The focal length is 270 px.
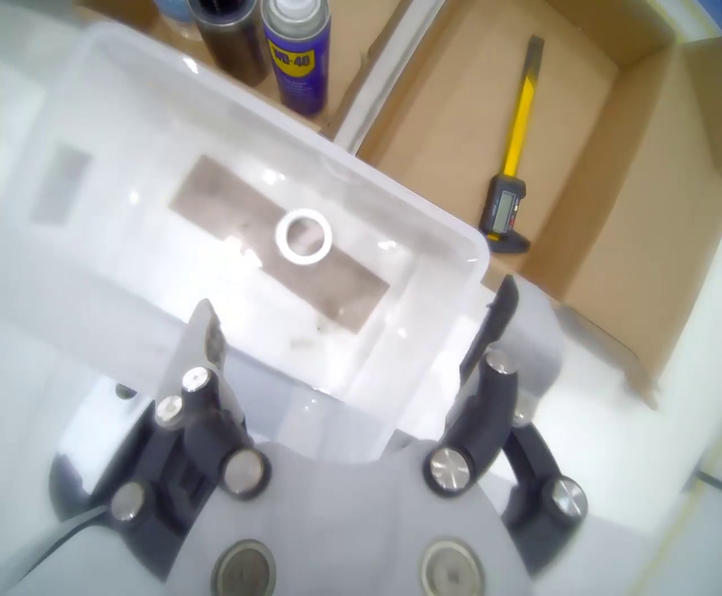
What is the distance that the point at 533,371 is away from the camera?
7.8 cm

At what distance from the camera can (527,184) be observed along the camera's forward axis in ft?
0.924

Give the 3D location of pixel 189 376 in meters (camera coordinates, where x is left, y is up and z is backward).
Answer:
(0.048, -0.027, -0.080)

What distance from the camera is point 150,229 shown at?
0.249 metres

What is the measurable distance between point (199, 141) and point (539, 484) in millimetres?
317

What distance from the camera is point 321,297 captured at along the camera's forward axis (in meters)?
0.269

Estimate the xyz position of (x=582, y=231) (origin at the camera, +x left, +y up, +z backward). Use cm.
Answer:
(-21.7, 5.1, -24.0)

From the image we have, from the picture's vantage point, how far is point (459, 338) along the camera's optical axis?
0.951ft

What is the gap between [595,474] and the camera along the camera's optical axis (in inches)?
12.95

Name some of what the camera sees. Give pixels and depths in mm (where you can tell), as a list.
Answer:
- clear plastic tray (434,226)
- white ring (303,236)
- spray can (297,57): 174 mm

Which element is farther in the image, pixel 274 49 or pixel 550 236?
pixel 550 236

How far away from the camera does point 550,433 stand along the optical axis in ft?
1.030

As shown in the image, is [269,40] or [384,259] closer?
[269,40]

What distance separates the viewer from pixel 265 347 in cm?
26.8

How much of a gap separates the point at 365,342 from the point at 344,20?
1.034 feet

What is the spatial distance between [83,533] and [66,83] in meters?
0.475

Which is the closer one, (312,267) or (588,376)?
(312,267)

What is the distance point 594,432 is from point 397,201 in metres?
0.400
